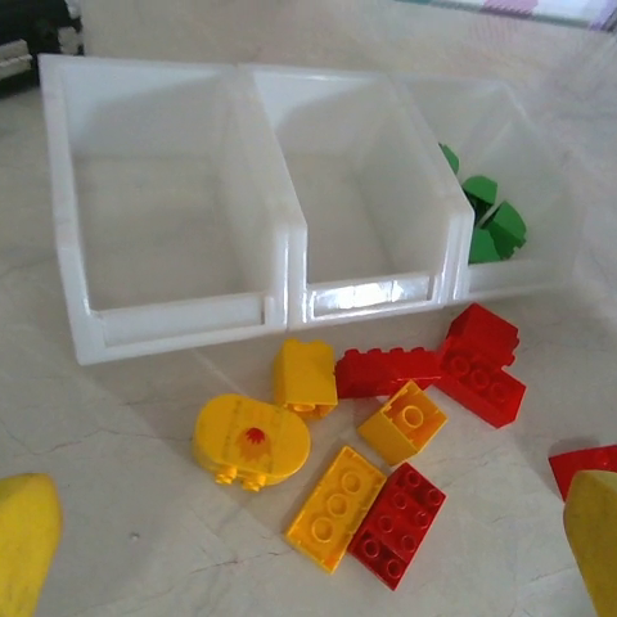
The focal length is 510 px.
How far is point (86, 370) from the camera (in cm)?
29.4
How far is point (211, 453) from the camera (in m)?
0.262
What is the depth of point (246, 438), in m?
0.270
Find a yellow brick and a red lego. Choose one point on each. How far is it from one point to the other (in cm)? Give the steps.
Yellow brick: pixel (328, 521), depth ≈ 28.1 cm
Red lego: pixel (607, 456), depth ≈ 34.2 cm
Offset in the image plane ≈ 19.4 cm
Depth offset = 34.2 - 28.1 = 6.1 cm
Total distance = √(offset in the image plane² + depth offset²) = √(19.4² + 6.1²) = 20.3 cm
